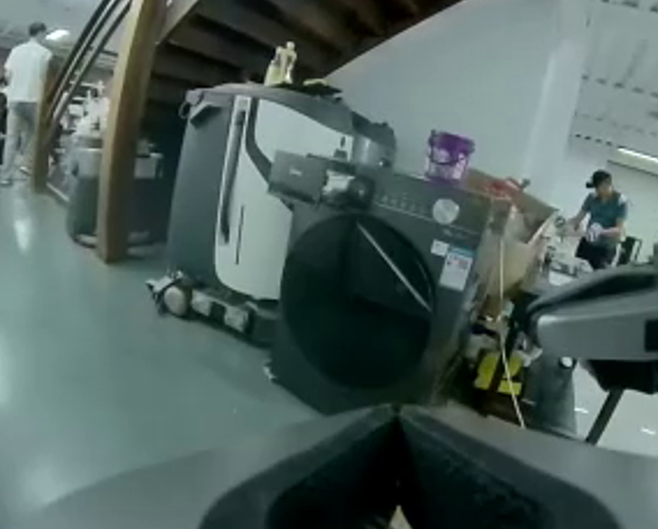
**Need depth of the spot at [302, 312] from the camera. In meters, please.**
1.147

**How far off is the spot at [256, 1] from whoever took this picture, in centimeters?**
175.1

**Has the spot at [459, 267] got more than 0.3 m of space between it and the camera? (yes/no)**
Yes.

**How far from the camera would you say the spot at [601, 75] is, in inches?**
124.9

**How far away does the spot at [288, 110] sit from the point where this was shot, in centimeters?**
127.1

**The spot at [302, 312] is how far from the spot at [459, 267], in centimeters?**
53.4

